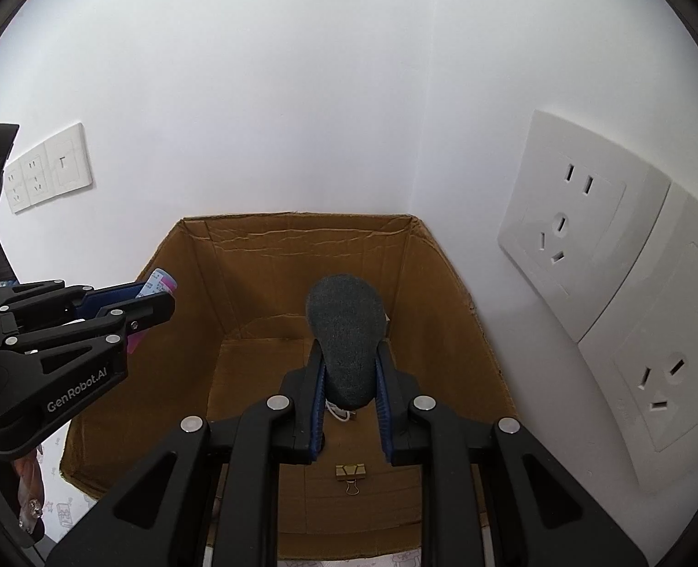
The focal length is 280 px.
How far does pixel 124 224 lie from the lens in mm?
275

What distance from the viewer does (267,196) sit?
291mm

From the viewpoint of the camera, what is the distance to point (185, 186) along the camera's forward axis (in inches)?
10.41

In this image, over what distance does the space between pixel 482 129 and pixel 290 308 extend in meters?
0.316

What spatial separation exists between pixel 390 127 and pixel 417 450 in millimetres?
282

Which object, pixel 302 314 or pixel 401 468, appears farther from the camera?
pixel 302 314

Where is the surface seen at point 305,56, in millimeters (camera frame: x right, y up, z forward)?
(-40, 211, 197)

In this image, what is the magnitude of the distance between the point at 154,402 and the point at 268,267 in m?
0.206

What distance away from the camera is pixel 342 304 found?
0.112 meters

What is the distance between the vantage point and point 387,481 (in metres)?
0.260

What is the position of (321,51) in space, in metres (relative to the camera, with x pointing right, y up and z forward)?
(-0.025, 0.216, 0.195)

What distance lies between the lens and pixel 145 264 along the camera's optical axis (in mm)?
319

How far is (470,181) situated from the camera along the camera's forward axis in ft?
0.623

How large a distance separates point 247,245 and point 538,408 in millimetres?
317

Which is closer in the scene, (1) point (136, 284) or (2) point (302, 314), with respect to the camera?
(1) point (136, 284)

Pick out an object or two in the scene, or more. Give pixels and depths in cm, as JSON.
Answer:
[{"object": "gold binder clip", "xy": [351, 473], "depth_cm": 26.1}, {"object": "open cardboard box", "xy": [300, 262], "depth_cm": 33.4}]

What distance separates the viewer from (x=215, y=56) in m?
0.179

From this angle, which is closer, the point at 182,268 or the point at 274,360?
the point at 182,268
